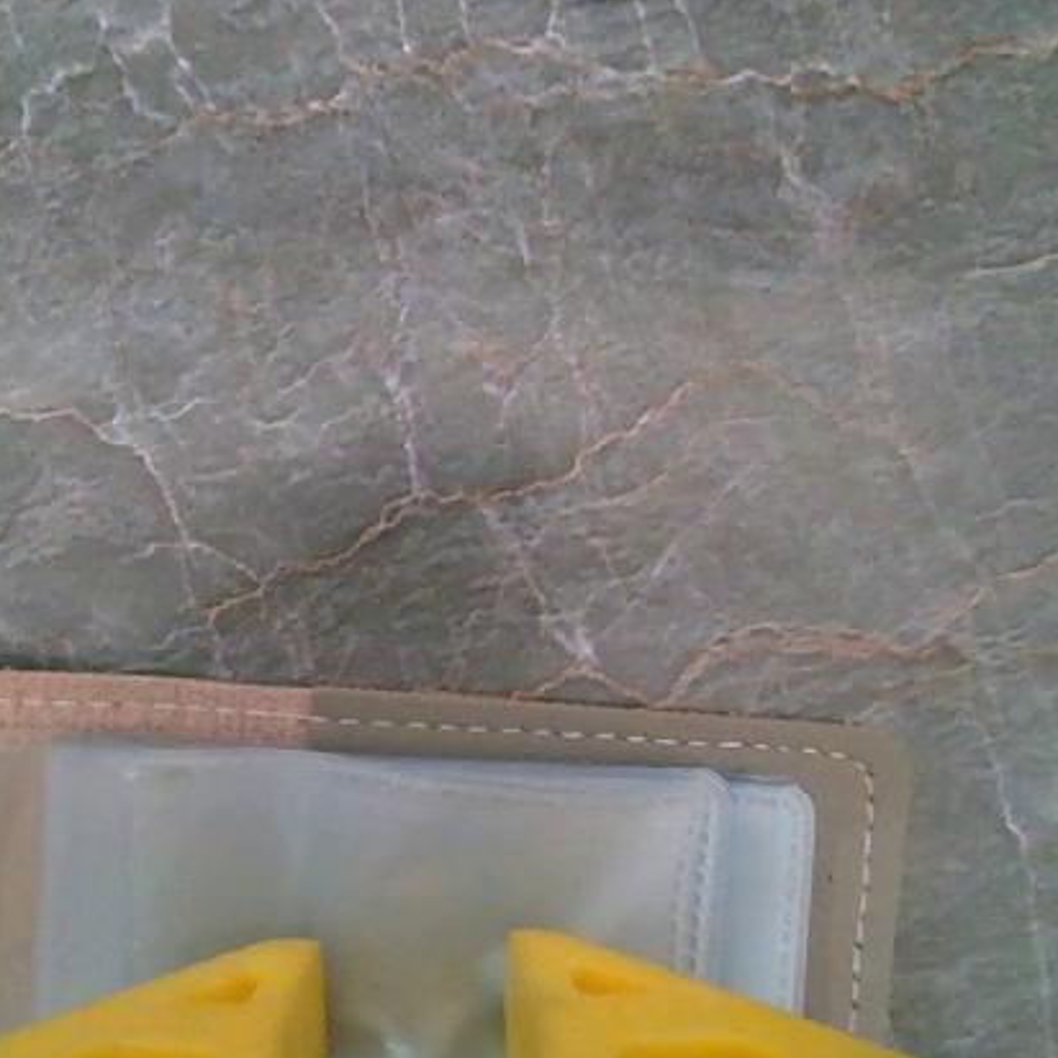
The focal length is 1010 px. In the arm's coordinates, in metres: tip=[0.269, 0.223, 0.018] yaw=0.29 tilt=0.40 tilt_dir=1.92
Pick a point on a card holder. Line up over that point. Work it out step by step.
Card holder: at (350, 720)
Where the gripper would land: (416, 955)
Offset right in the picture ≈ -0.007 m
Offset up in the picture ≈ 0.023 m
Picture right, in the arm's axes = (cos(yaw), sin(yaw)) = (cos(0.29), sin(0.29)) = (0.958, 0.286)
Picture up, in the arm's axes = (-sin(yaw), cos(yaw)) = (-0.286, 0.958)
Move = offset right · picture right + offset up · picture up = -0.007 · (0.958, 0.286) + 0.023 · (-0.286, 0.958) = (-0.013, 0.020) m
Goal = tip + move = (0.269, 0.223) + (-0.013, 0.020) = (0.256, 0.243) m
Length of the move = √((-0.013)² + 0.020²) = 0.024 m
Lined up before moving (within 0.02 m)? 0.024 ≥ 0.02, so no
